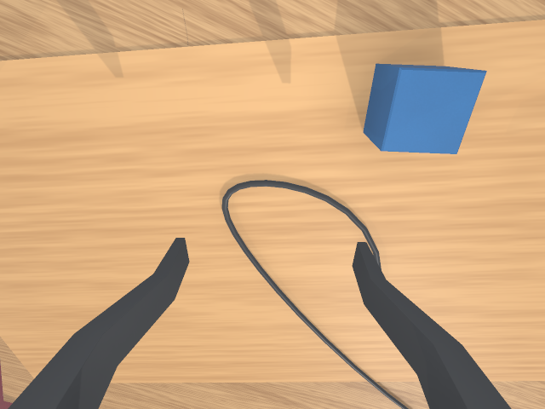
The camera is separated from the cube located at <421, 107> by 128 millimeters.
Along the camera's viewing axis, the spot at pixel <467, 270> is 220 millimeters out.
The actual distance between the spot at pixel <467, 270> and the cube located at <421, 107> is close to 157 millimeters.
